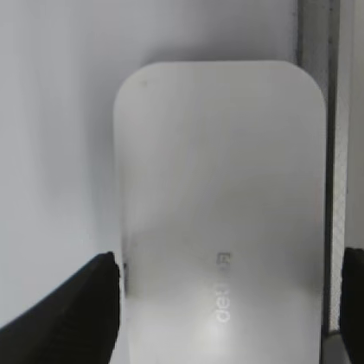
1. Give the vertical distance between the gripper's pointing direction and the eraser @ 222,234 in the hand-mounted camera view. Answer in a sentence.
In the wrist camera image, the vertical offset of the eraser @ 222,234 from the gripper's pointing line is 0.6 cm up.
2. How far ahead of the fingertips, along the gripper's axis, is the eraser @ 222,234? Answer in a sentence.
The gripper's remaining advance to be level with the eraser @ 222,234 is 1.6 cm.
